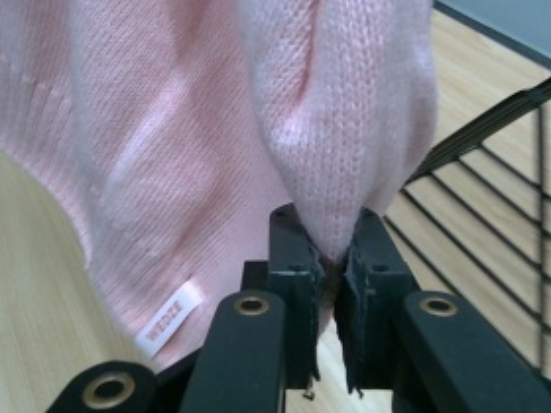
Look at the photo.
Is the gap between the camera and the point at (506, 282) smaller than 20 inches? yes
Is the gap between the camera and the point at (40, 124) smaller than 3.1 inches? no
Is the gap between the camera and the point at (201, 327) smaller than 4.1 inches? no
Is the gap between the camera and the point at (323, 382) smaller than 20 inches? yes
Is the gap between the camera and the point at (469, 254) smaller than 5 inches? no
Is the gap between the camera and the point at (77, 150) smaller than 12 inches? yes
